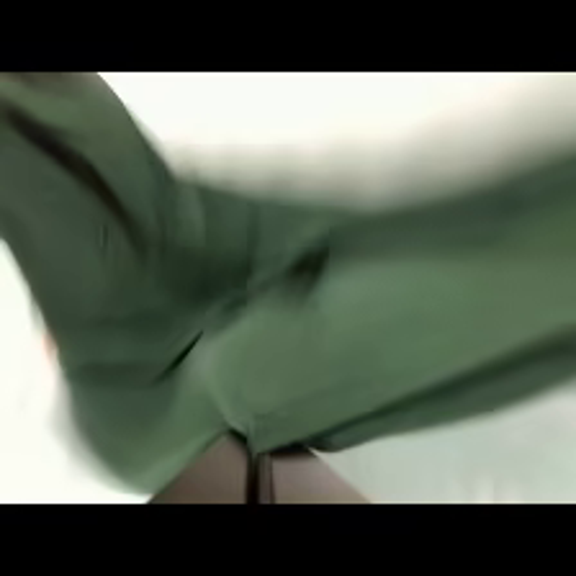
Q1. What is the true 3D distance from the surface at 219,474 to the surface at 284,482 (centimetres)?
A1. About 1.6 cm apart.

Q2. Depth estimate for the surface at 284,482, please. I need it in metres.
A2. The depth is 0.145 m.

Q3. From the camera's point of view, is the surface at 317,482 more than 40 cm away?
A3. Nope.

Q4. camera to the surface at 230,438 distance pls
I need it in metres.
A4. 0.172 m, roughly.

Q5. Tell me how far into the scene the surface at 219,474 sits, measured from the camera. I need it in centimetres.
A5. It's roughly 14.6 cm from the lens.

